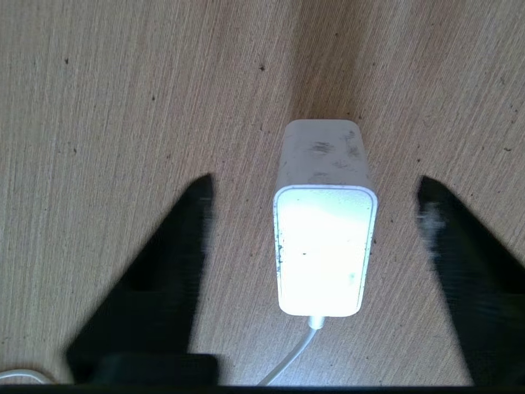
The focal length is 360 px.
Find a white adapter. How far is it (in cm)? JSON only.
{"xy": [326, 203], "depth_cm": 9.7}
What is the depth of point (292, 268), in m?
0.111
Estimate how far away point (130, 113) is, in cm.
14.6
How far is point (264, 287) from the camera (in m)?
0.167
